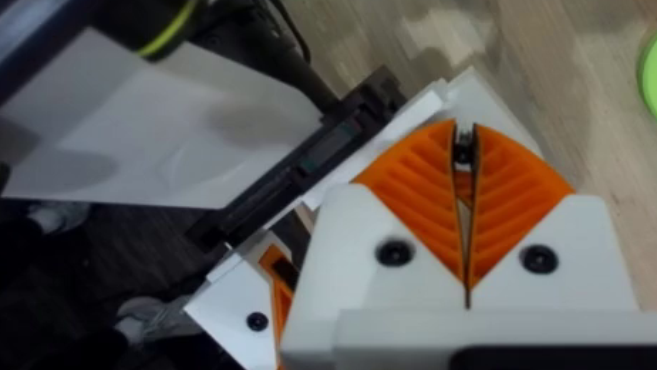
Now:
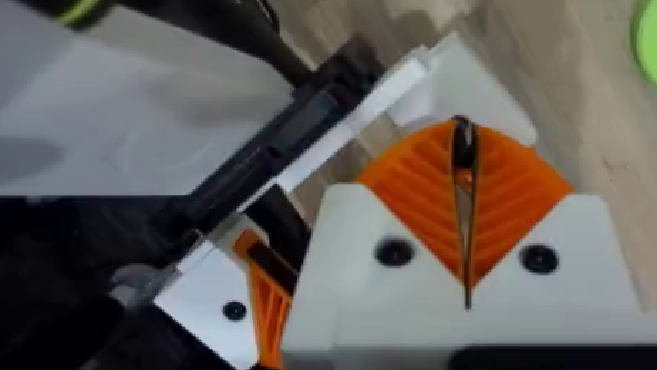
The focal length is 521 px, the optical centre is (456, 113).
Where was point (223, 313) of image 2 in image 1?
[247, 323]
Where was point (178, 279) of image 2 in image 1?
[207, 289]
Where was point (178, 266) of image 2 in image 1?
[207, 276]
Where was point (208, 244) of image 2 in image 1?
[236, 256]
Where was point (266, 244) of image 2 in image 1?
[289, 260]
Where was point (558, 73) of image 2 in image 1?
[567, 109]
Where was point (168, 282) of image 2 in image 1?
[199, 290]
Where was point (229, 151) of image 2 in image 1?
[265, 172]
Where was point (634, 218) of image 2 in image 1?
[643, 252]
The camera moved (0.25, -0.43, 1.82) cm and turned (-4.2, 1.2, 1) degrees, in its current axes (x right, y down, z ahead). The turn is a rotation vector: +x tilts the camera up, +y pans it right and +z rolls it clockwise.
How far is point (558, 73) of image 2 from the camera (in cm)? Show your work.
In image 1: (567, 109)
Lens distortion: small
With the camera's turn undone = (567, 109) rotated by (4.2, -1.2, -1) degrees = (556, 69)
Disparity in y = 69 - 73 = -4 px, too small to triangulate
Depth ≈ 37.4 cm
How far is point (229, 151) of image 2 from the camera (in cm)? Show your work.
In image 1: (265, 172)
Lens distortion: small
With the camera's turn undone = (265, 172) rotated by (4.2, -1.2, -1) degrees = (254, 137)
Disparity in x = 254 - 229 = 25 px
Pixels from centre = 254 - 456 = -202 px
Depth = (focal length * move right - pixels from centre * move ahead) / disparity = (521 * 0.25 - (-202) * 1.82) / 25 = (130.25 - (-367.64)) / 25 = 497.89 / 25 = 19.9 cm
